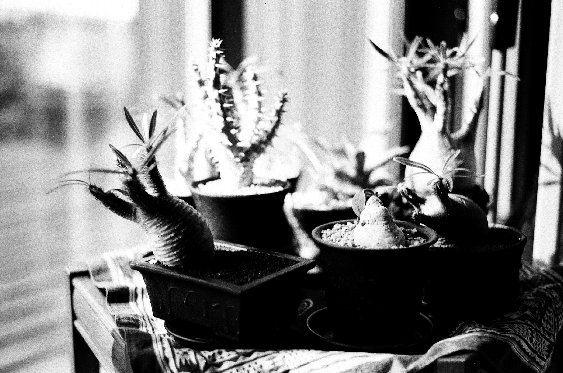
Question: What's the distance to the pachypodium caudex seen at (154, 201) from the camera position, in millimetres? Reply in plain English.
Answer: The pachypodium caudex seen at (154, 201) appears at a camera distance of 597 mm.

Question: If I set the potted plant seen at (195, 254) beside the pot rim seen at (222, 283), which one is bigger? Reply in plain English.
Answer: Comparing the real dimensions of the potted plant seen at (195, 254) and the pot rim seen at (222, 283), the bigger is the potted plant.

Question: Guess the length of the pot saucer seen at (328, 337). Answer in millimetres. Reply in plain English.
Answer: The length of the pot saucer seen at (328, 337) is about 96 mm.

